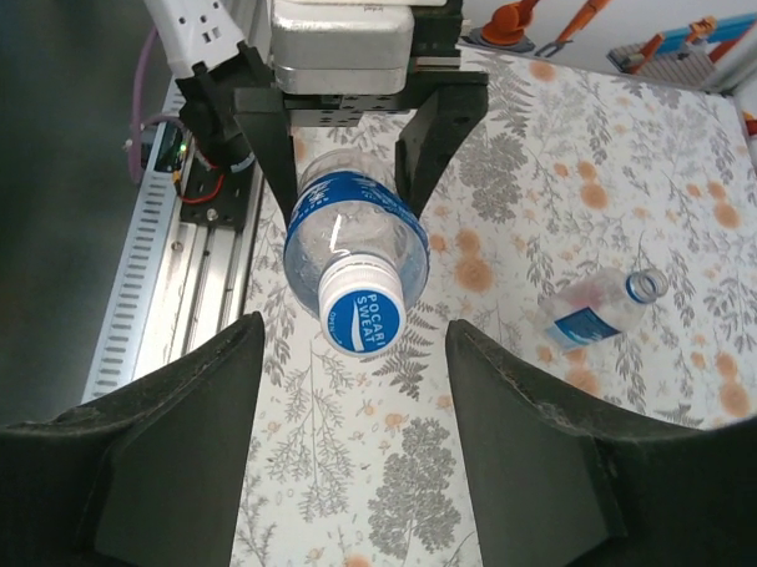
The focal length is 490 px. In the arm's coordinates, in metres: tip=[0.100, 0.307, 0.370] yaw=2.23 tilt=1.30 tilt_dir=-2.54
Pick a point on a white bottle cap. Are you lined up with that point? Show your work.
White bottle cap: pixel (362, 305)
Going straight down, the gripper lands at: (344, 345)
Gap right in the image ≈ 0.004 m
Gap up in the image ≈ 0.011 m
Image right, in the arm's axes = (cos(yaw), sin(yaw)) = (cos(2.23), sin(2.23)) = (-0.612, 0.790)
Image up, in the arm's axes = (-sin(yaw), cos(yaw)) = (-0.790, -0.612)
Move = gap right × image right + gap up × image up = 0.004 × (-0.612, 0.790) + 0.011 × (-0.790, -0.612) = (-0.011, -0.004) m
New position = tip + move = (0.100, 0.307) + (-0.011, -0.004) = (0.089, 0.303) m
Distance to move = √((-0.011)² + (-0.004)²) = 0.012 m
Lined up (within 0.02 m)? 0.012 < 0.02, so yes
